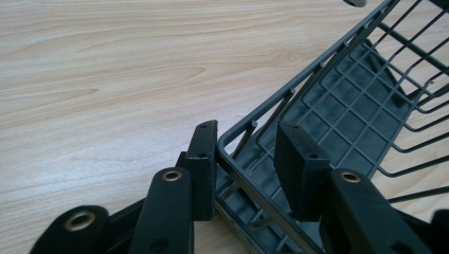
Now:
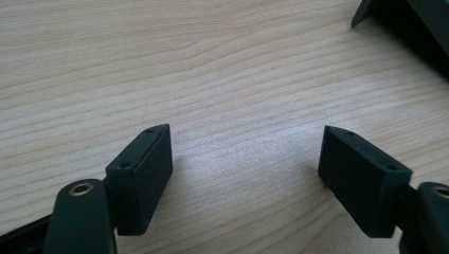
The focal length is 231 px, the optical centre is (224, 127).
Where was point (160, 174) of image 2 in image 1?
on the gripper
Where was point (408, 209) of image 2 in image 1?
on the gripper
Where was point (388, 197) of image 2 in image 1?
on the gripper
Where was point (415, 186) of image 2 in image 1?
on the gripper
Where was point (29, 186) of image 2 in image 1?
out of view
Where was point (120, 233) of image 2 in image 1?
on the gripper
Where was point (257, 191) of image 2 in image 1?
out of view
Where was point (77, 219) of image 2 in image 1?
on the gripper
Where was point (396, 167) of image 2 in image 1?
on the gripper
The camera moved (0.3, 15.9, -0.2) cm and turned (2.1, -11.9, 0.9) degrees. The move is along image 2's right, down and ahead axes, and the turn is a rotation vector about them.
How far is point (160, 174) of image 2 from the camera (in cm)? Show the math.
In image 1: it moves with the camera, so can't triangulate
Depth by eye ≈ 8.1 cm
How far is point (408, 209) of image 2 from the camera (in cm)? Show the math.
In image 1: it moves with the camera, so can't triangulate
Depth by eye ≈ 6.0 cm
